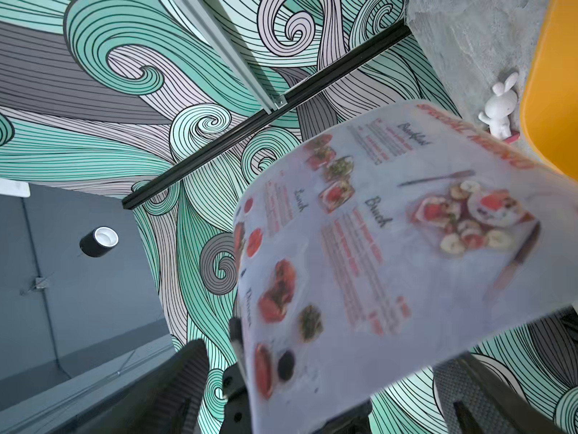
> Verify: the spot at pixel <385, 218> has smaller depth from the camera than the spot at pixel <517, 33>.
yep
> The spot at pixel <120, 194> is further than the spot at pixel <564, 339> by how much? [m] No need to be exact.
0.38 m
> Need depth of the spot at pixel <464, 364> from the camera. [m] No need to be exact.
0.07 m
